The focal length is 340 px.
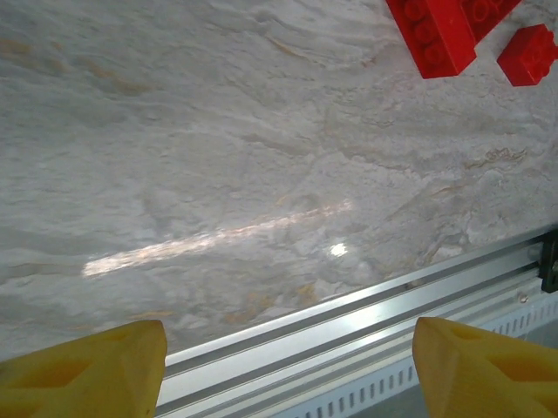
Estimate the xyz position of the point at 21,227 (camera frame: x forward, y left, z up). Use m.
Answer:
(0.179, 0.139, -0.010)

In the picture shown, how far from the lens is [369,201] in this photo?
0.848 feet

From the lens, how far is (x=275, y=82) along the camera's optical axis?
8.22 inches

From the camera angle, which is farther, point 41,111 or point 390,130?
point 390,130

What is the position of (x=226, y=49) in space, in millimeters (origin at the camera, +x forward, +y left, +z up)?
(194, 32, 91)

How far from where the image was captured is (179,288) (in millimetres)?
221

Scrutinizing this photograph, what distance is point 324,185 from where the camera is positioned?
0.240m

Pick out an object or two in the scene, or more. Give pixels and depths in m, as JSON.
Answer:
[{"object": "red legos", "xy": [436, 36], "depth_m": 0.211}]

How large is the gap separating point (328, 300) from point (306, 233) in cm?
6.2

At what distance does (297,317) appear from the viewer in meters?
0.263

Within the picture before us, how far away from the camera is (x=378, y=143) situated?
0.248 m

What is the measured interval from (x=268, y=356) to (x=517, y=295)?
0.279 metres

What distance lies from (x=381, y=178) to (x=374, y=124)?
41mm

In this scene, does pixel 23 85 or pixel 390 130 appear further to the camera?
pixel 390 130

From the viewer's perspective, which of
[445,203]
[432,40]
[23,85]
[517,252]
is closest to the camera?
[23,85]

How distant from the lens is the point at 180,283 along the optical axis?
22.0 cm

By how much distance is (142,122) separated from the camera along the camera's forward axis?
0.188 metres

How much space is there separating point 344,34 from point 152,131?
135 mm
